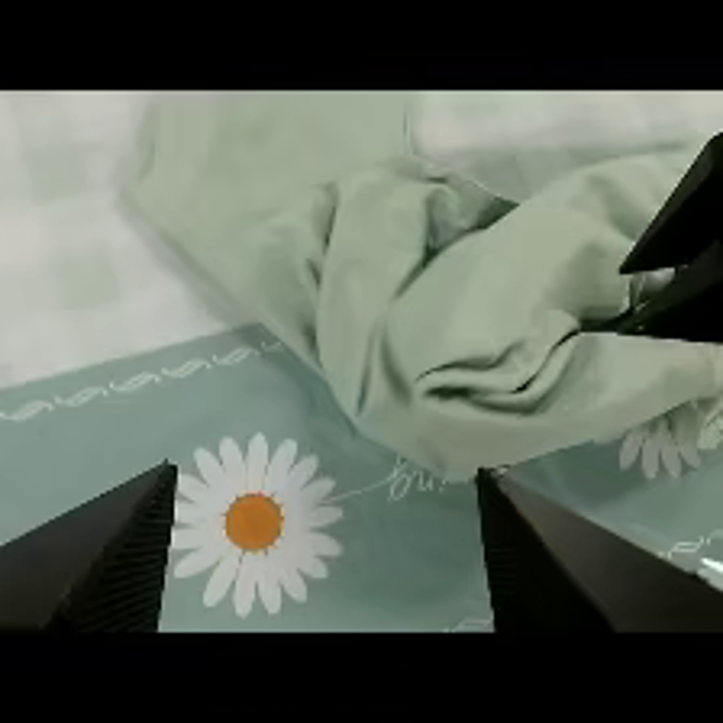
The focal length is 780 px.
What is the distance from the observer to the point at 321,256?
548 mm

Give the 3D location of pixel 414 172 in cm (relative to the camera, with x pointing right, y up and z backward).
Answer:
(5.8, 14.9, -57.3)

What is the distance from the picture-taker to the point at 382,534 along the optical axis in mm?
528

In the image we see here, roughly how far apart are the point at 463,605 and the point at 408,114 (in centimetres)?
35.8

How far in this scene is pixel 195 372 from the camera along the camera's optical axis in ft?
1.699

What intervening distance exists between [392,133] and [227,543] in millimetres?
318

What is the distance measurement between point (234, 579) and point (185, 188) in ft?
0.874

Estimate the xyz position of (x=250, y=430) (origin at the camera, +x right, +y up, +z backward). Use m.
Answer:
(-0.058, -0.038, -0.520)

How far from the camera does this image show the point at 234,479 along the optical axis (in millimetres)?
513

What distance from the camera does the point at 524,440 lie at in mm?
470

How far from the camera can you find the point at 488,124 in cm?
59.2

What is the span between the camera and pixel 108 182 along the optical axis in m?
0.525

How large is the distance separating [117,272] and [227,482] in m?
0.158

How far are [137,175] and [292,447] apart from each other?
21.4 centimetres

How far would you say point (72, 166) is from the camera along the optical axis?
522 millimetres

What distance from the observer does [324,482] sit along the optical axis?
0.525 m

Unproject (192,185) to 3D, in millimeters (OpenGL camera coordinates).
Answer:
(-100, 131, -537)

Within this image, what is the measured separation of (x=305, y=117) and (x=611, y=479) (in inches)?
13.63
